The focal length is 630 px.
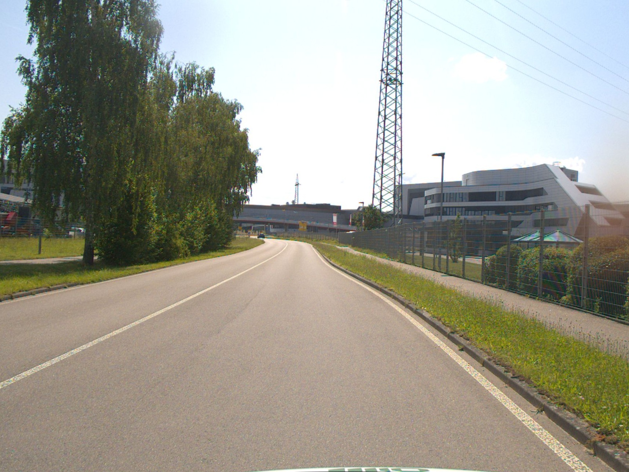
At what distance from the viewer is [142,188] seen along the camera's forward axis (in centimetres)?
2809

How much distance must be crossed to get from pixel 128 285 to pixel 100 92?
32.8 feet

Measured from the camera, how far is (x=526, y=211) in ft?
54.5

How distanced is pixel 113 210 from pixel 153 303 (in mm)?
15468

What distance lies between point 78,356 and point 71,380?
54.9 inches

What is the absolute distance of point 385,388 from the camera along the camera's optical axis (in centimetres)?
643

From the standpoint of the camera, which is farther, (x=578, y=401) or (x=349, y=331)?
(x=349, y=331)

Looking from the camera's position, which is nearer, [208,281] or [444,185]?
[208,281]

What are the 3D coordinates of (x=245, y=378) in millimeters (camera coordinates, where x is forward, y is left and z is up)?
(6857, 740, -1457)

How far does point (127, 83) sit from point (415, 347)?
21033 mm

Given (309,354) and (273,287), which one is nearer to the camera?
(309,354)

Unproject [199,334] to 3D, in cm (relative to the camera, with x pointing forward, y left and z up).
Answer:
(997, 178, -146)

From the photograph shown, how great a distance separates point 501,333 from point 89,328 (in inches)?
257

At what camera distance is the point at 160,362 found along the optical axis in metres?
7.85

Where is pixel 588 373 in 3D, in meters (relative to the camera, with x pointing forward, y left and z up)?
(6.15, -2.71, -1.29)

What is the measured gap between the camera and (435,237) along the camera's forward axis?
2789cm

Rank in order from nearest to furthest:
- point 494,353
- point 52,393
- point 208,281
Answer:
point 52,393 → point 494,353 → point 208,281

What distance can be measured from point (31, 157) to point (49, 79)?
3254mm

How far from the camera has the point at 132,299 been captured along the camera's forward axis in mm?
15282

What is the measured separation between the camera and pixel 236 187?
6796 centimetres

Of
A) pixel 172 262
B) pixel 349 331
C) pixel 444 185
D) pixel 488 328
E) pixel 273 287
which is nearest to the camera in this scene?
pixel 488 328

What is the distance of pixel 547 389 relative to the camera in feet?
19.2

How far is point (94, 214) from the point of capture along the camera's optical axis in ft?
87.4
